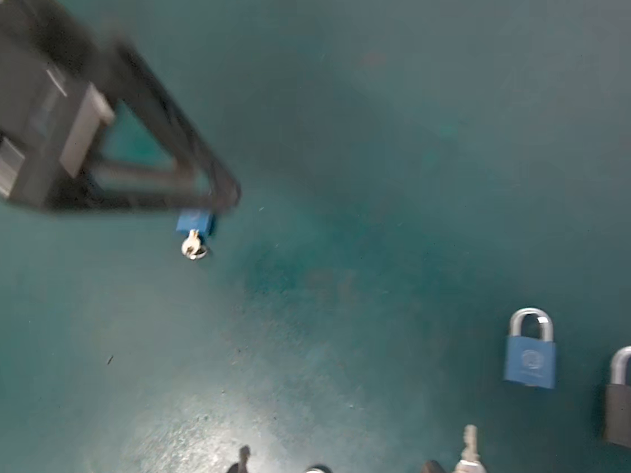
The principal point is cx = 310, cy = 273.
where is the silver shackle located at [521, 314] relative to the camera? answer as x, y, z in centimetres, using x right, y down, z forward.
(11.2, 2.6, 22.7)

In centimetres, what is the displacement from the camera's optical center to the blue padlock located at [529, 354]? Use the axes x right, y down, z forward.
(10.9, 4.5, 21.3)

